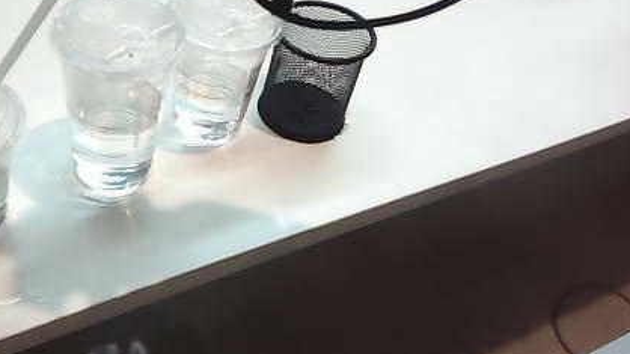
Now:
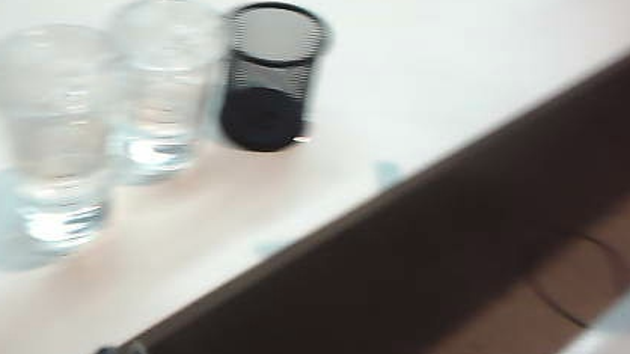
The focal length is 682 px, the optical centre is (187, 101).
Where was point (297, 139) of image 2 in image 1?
[330, 135]
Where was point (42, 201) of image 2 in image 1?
[91, 150]
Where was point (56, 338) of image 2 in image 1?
[85, 272]
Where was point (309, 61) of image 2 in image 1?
[353, 61]
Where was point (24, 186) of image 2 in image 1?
[77, 134]
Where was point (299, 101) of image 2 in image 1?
[336, 100]
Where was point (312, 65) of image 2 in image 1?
[355, 66]
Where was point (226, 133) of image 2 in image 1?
[262, 119]
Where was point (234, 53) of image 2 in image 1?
[281, 44]
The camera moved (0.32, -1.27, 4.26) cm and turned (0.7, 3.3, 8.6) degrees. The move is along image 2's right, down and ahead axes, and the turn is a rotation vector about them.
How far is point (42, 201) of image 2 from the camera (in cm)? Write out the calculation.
Match in image 1: (91, 150)
Lens distortion: small
Without the rotation = (91, 150) rotated by (-0.7, -3.3, -8.6) degrees = (60, 176)
Shift in y = 176 - 201 = -25 px
Pixels from centre = 176 - 101 = 75 px
Depth = (focal length * move down - pixels from centre * move ahead) / shift = (682 * (-1.27) - 75 * 4.26) / (-25) = (-866.14 - 319.5) / (-25) = -1185.64 / (-25) = 47.4 cm
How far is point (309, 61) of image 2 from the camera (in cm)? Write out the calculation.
Match in image 1: (353, 61)
Lens distortion: small
Without the rotation = (353, 61) rotated by (-0.7, -3.3, -8.6) degrees = (305, 49)
Shift in y = 49 - 61 = -12 px
Pixels from centre = 49 - 101 = -52 px
Depth = (focal length * move down - pixels from centre * move ahead) / shift = (682 * (-1.27) - (-52) * 4.26) / (-12) = (-866.14 - (-221.52)) / (-12) = -644.62 / (-12) = 53.7 cm
